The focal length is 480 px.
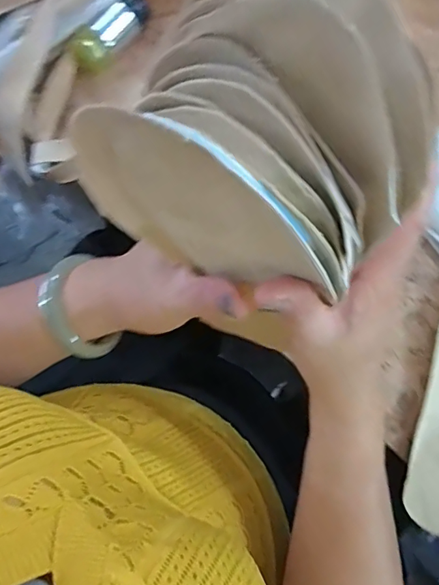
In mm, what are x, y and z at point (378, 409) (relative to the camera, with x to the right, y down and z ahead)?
(96, 70, 277)

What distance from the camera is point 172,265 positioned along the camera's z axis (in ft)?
0.880

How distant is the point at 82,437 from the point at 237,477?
5.24 inches

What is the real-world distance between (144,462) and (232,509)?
0.078 m

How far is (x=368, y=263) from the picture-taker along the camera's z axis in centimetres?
23.9

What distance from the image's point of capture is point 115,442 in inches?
12.60

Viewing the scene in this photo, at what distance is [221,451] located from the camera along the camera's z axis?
385 mm

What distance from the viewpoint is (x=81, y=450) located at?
0.293m

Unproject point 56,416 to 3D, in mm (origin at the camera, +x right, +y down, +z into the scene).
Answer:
(-98, 76, 303)

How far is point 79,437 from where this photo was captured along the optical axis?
30.0cm

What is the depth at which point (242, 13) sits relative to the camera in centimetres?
13.5

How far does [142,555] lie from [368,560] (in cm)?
14.7

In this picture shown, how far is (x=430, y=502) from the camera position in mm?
357

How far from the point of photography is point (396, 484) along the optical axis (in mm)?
370

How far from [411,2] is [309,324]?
42.2cm

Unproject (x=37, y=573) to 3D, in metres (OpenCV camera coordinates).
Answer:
(-0.081, 0.127, 0.225)
